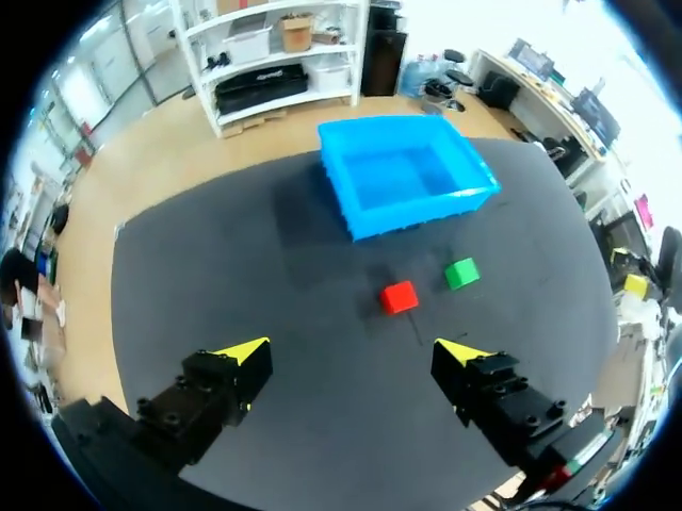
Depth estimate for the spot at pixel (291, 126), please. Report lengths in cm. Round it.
139 centimeters

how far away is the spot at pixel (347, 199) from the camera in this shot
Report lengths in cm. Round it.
23 centimeters

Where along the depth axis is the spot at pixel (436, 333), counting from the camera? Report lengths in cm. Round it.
25 centimeters

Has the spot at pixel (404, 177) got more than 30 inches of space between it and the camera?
no

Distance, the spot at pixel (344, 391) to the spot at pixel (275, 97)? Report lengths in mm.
1791 millimeters

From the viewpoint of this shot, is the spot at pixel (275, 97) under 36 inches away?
no

